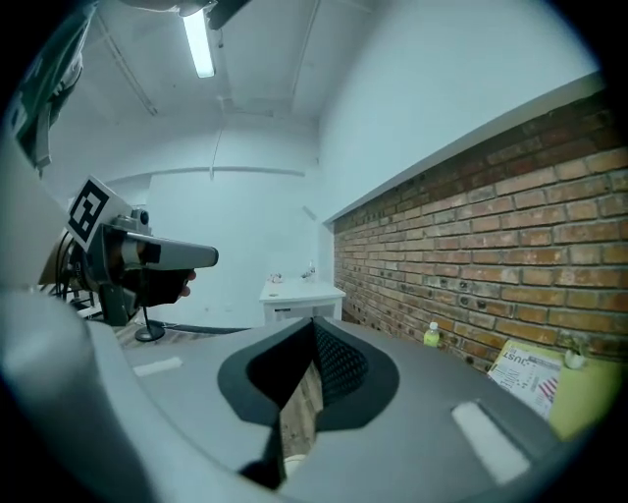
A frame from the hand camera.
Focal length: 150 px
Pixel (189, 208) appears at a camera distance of 1479 mm.
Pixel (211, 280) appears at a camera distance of 1521 mm.
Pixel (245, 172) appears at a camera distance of 1658 mm.
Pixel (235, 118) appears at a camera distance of 1597 mm.
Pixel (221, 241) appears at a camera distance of 1570 mm.
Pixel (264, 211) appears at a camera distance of 1704 mm.
